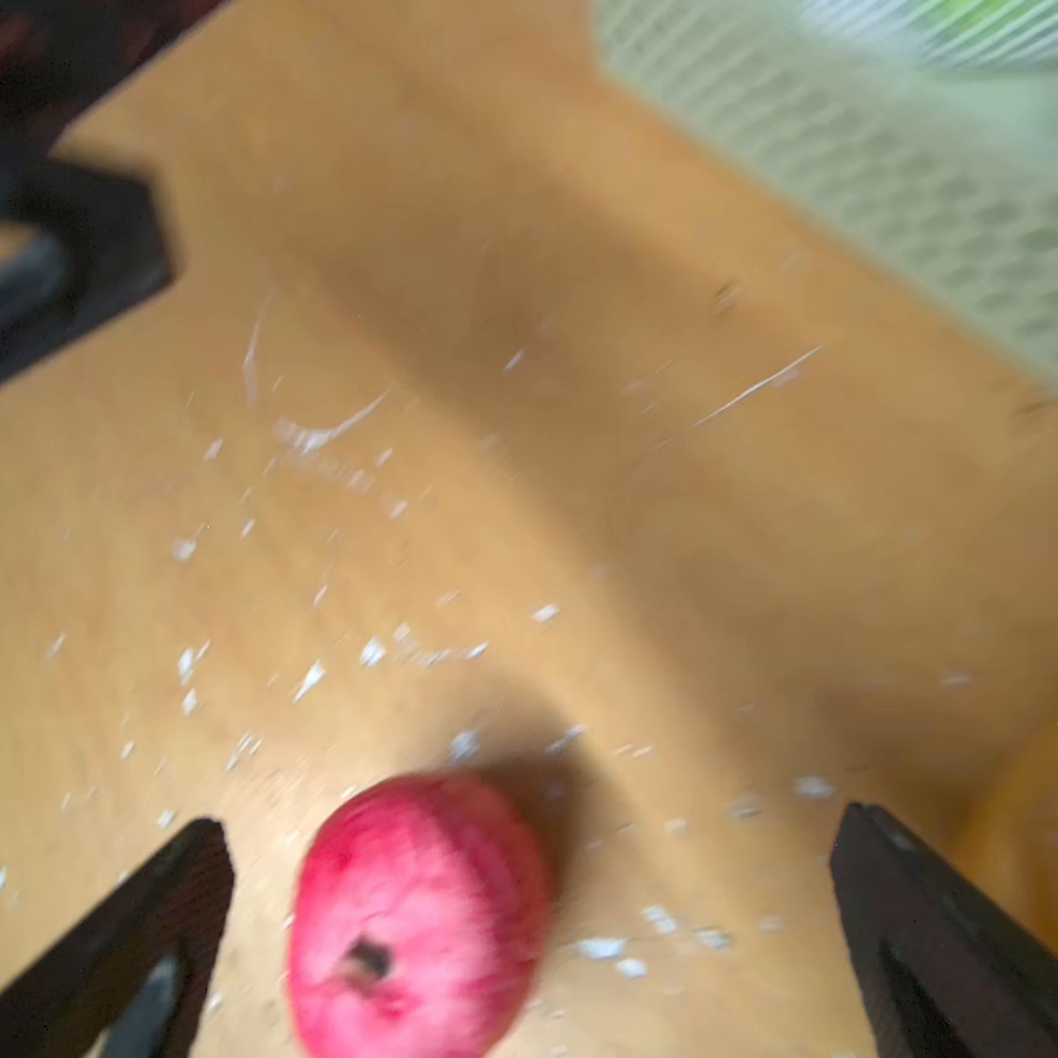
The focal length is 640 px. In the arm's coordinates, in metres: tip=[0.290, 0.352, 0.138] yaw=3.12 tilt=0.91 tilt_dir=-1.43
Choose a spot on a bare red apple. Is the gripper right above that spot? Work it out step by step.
Bare red apple: at (417, 913)
Going straight down, the gripper lands at: (602, 818)
Error right in the image ≈ -0.042 m
Error up in the image ≈ -0.019 m
Image right, in the arm's axes = (cos(yaw), sin(yaw)) = (cos(3.12), sin(3.12)) = (-1.000, 0.022)
Image up, in the arm's axes = (-sin(yaw), cos(yaw)) = (-0.022, -1.000)
Move = error right * image right + error up * image up = -0.042 * (-1.000, 0.022) + (-0.019) * (-0.022, -1.000) = (0.042, 0.018) m
Target = tip + move = (0.290, 0.352) + (0.042, 0.018) = (0.332, 0.370) m
Length of the move = sqrt(0.042^2 + 0.018^2) = 0.046 m
Lined up (within 0.02 m)? 0.046 >= 0.02, so no
